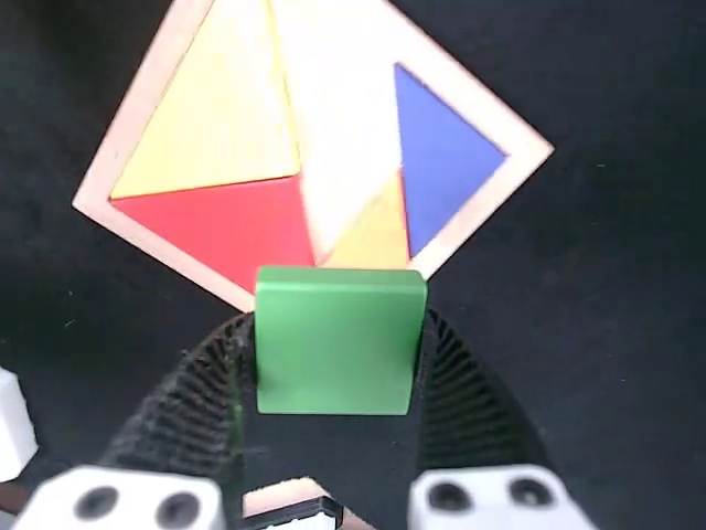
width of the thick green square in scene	3.9 cm
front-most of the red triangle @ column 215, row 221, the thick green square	the thick green square
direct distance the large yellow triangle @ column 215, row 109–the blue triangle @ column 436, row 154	7.5 cm
